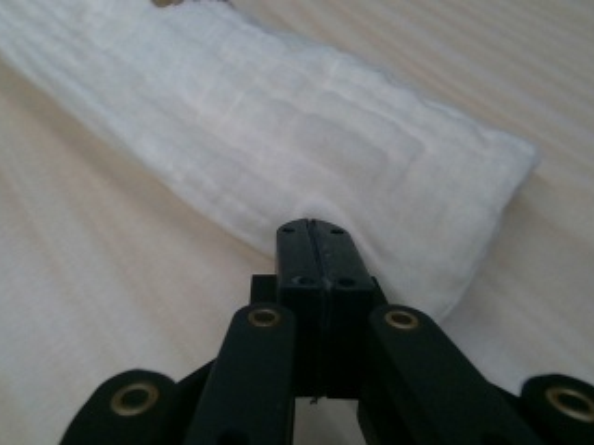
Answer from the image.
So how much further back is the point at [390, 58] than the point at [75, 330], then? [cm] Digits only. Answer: 4.1
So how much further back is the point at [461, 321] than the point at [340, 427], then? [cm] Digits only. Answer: 2.1
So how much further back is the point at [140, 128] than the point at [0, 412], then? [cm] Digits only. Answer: 3.0
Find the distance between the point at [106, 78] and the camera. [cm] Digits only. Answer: 14.2
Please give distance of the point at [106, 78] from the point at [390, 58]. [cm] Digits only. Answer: 10.4
